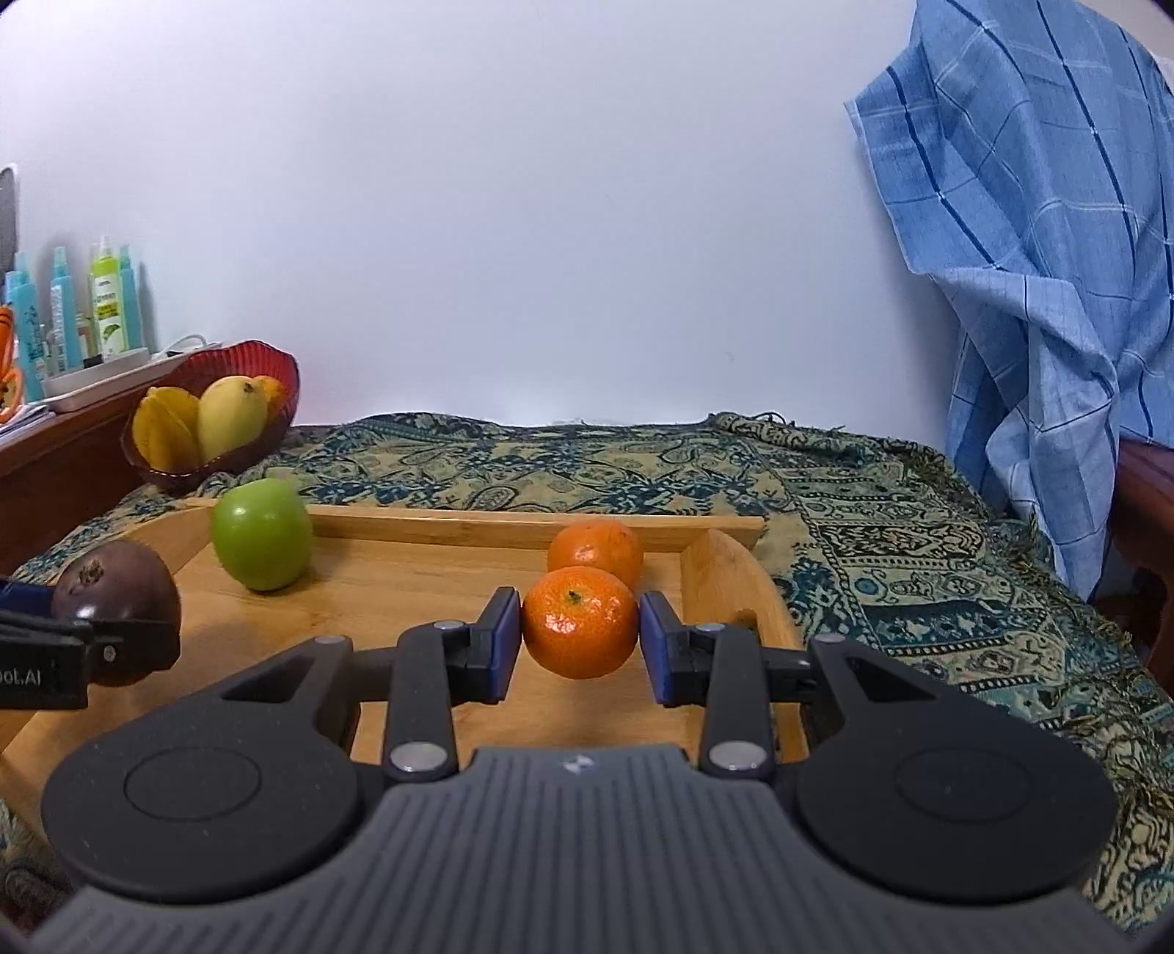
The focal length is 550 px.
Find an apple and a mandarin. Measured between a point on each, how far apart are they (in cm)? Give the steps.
Apple: at (261, 533), depth ~ 24.1 cm
Mandarin: at (595, 550), depth ~ 23.3 cm
Difference across the image ~ 16.6 cm
Depth difference = 24.1 - 23.3 = 0.8 cm
Straight-line distance = sqrt(difference across the image**2 + depth difference**2) = sqrt(16.6**2 + 0.8**2) = 16.6 cm
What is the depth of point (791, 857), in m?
0.039
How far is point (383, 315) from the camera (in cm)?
64.5
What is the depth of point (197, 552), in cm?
29.2
